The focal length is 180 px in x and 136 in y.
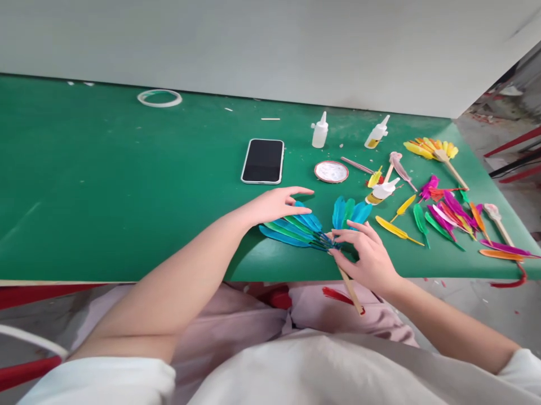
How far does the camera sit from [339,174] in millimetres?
357

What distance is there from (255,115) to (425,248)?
56.3cm

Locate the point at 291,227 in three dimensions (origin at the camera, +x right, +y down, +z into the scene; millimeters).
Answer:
(35, 55, 297)

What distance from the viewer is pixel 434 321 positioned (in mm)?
182

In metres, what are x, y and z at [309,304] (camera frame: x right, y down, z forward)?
(0.071, 0.249, 0.317)

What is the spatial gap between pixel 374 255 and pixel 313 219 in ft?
0.402

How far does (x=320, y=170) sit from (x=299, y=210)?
0.474 ft

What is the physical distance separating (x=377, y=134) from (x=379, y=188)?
0.205 m

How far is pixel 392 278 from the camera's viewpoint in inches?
7.88

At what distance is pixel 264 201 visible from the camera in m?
0.267

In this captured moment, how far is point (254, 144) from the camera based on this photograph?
41.1 centimetres

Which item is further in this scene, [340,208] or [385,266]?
[340,208]

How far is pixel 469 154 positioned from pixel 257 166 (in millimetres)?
570

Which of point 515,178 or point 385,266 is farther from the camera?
point 515,178

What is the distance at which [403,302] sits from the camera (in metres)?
0.191

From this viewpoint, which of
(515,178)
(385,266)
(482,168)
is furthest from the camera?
(515,178)

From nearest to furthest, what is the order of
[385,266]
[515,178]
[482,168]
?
[385,266] → [482,168] → [515,178]

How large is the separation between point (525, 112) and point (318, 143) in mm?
2872

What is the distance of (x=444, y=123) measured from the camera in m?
0.426

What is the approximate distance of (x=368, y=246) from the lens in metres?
0.208

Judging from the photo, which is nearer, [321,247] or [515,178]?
[321,247]

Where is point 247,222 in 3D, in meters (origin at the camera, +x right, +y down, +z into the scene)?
(-0.029, 0.036, 0.255)

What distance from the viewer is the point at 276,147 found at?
0.403 metres
